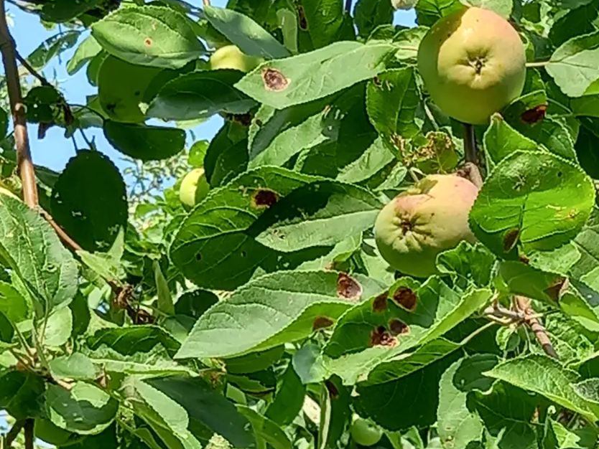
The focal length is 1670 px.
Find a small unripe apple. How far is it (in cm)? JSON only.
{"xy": [472, 64], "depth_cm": 68.5}
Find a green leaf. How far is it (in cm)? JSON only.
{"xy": [274, 312], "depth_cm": 66.9}
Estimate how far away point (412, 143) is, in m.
0.732
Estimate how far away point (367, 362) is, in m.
0.642
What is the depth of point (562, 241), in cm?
64.4
